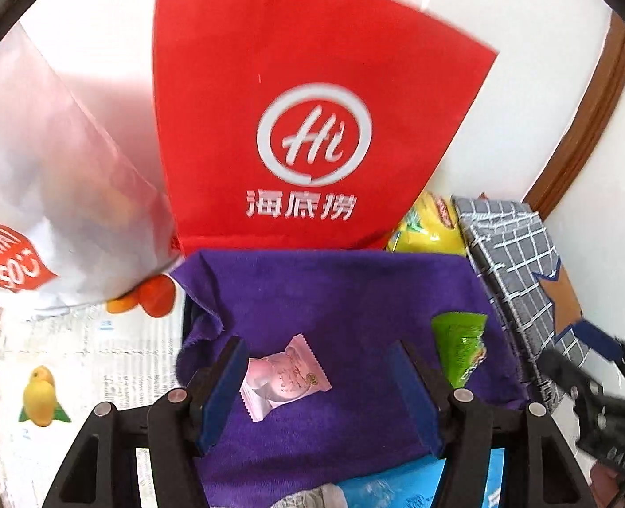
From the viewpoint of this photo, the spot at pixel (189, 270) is 22.7 centimeters away.
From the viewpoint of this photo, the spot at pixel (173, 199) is 19.9 centimeters away.
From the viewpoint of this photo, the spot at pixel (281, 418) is 19.3 centimeters away.
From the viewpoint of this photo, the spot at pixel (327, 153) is 19.6 centimeters away.
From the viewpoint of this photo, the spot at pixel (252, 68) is 13.5 centimeters away.
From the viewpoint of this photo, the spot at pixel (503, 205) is 38.7 centimeters away.
